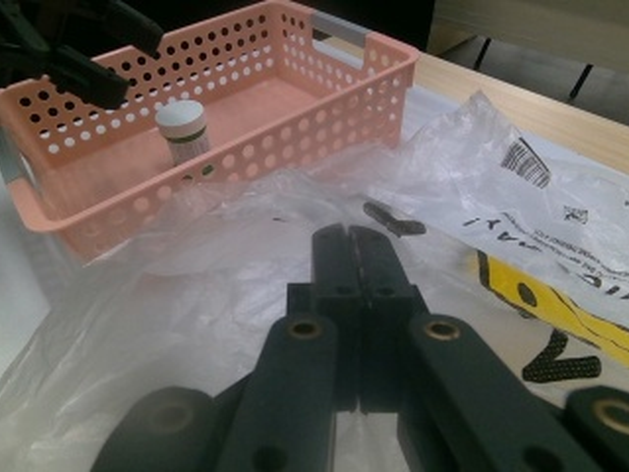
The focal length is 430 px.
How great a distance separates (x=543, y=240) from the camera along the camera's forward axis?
0.28m

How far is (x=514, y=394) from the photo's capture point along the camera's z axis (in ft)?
0.18

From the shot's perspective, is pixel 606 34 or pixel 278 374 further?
pixel 606 34

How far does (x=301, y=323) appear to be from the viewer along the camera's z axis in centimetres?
7.3

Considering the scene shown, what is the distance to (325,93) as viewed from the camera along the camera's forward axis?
1.438 feet

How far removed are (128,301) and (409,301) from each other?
0.24 meters

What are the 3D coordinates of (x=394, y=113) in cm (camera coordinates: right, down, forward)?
(6.5, -10.1, 35.1)

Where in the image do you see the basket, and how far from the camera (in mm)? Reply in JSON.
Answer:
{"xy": [217, 177], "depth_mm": 274}

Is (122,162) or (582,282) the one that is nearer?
(582,282)

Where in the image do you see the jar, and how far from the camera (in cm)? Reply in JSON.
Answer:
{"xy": [185, 128], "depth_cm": 34.1}

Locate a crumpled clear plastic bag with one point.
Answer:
(189,266)

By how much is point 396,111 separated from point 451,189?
84 millimetres

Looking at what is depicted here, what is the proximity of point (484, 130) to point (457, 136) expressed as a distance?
1.9cm

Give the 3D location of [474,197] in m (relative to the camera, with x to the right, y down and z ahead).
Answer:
(0.116, -0.028, 0.310)

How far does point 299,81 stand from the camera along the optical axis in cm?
46.6

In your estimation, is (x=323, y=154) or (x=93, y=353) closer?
(x=93, y=353)

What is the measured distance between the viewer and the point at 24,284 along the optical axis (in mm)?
310

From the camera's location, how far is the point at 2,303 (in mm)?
299

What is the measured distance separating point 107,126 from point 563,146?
421 mm

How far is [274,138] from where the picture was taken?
284mm
